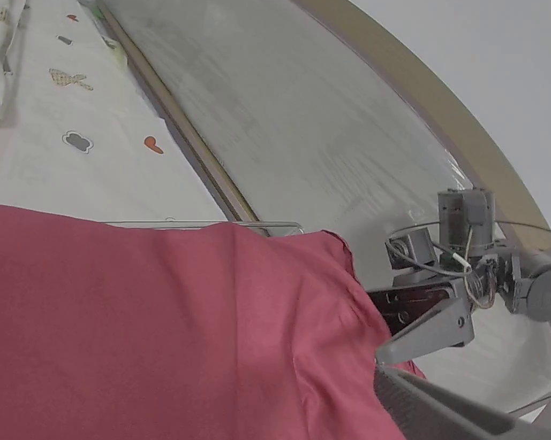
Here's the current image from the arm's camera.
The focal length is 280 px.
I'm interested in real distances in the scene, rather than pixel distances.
**Give me the direct distance from pixel (x=464, y=182) to pixel (x=447, y=280). Round it. Use a full sentence.**
distance from pixel (x=464, y=182) to pixel (x=447, y=280) is roughly 0.23 meters

**I want to know how far pixel (x=430, y=21) is from the camera. Round it. Use a full sentence.**
The camera's distance to pixel (x=430, y=21) comes out to 0.42 meters.

**From this vantage point, how far off is pixel (x=481, y=269)? Round it. Use a full sentence.**
Pixel (x=481, y=269) sits 0.24 meters from the camera.

**What's the extra depth of pixel (x=398, y=158) beyond pixel (x=94, y=212)? Round it. Use a full sentence.**
In this image, pixel (x=398, y=158) is behind pixel (x=94, y=212) by roughly 0.08 meters.

**Which is farther out, pixel (x=229, y=161) or pixel (x=447, y=280)? Use a full sentence.**
Depth comparison of pixel (x=229, y=161) and pixel (x=447, y=280): the farther is pixel (x=229, y=161).

**How far away from the viewer does pixel (x=464, y=182) sit? Round it. Use a full sentence.**
As far as I can tell, pixel (x=464, y=182) is 0.34 meters from the camera.

